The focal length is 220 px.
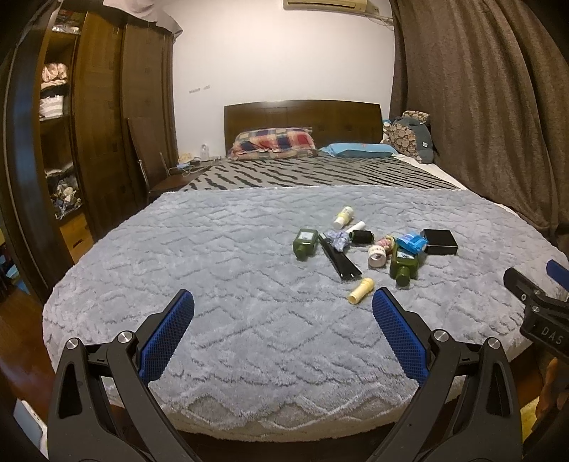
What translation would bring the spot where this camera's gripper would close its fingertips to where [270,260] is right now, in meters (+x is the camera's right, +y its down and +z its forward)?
(-0.028, 0.023, 0.269)

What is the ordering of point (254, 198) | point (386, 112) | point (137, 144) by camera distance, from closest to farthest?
point (254, 198) < point (137, 144) < point (386, 112)

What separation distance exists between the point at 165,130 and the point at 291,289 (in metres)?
2.110

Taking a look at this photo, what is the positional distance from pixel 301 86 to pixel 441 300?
6.662 feet

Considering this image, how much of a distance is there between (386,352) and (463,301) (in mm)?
166

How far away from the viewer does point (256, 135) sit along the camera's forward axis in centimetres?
158.1

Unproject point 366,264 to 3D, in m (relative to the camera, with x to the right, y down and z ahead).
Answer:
(0.147, 0.064, 0.375)

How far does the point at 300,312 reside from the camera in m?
0.285

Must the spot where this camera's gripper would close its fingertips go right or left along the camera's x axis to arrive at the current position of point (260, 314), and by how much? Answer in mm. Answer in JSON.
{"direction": "left", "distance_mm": 34}

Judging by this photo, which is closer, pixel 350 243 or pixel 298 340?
pixel 298 340

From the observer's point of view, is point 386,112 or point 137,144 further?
point 386,112

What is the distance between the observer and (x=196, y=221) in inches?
22.49

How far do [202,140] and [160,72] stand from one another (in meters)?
0.872

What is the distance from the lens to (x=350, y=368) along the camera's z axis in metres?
0.206

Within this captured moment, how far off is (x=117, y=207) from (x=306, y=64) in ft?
6.447

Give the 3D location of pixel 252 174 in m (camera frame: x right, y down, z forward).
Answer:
(-0.182, -0.303, 1.182)

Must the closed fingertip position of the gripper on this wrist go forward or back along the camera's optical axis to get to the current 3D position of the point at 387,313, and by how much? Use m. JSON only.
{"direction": "back", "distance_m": 0.040}

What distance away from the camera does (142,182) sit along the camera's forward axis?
1.354 meters

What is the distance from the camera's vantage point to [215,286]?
0.332 m

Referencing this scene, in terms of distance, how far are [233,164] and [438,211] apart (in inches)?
51.68

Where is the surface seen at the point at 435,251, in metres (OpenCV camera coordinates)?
(0.302, 0.045, 0.365)

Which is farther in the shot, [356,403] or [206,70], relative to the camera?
[206,70]

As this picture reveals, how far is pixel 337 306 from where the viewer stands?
289mm

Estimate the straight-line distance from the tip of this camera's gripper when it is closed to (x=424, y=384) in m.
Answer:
0.098

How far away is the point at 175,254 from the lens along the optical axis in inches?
16.54

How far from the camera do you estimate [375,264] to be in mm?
357

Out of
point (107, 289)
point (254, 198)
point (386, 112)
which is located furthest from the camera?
point (386, 112)
